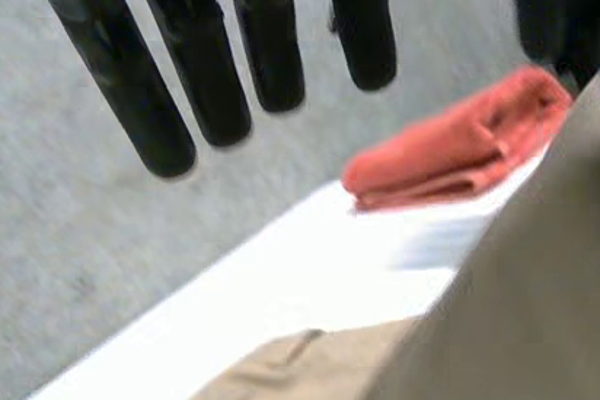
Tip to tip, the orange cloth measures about 0.268 metres.
